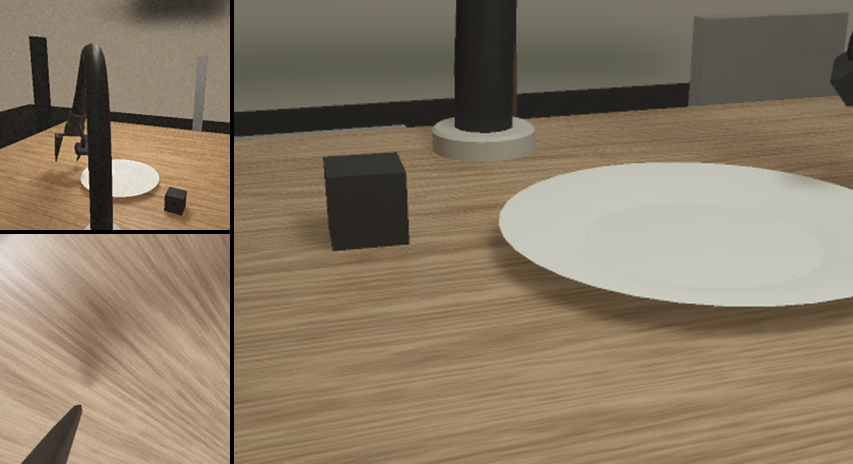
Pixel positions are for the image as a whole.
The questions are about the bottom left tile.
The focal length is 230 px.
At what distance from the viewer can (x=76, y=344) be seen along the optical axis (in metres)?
0.111

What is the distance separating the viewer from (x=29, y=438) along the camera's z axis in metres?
0.149

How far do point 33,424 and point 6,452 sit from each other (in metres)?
0.033

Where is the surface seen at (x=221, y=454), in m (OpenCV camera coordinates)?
(0.097, 0.096, 0.198)

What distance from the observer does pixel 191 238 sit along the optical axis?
0.086 metres

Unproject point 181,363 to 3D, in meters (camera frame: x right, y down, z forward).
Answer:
(0.038, 0.009, 0.126)

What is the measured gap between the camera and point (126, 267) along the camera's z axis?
0.091m

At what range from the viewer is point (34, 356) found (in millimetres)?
112

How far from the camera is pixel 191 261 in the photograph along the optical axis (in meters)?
0.092

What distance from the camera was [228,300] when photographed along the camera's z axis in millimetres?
104

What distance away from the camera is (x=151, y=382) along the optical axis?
13.2 cm

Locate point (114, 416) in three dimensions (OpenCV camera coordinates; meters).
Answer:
(0.000, 0.044, 0.147)

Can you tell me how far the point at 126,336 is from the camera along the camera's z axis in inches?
4.35
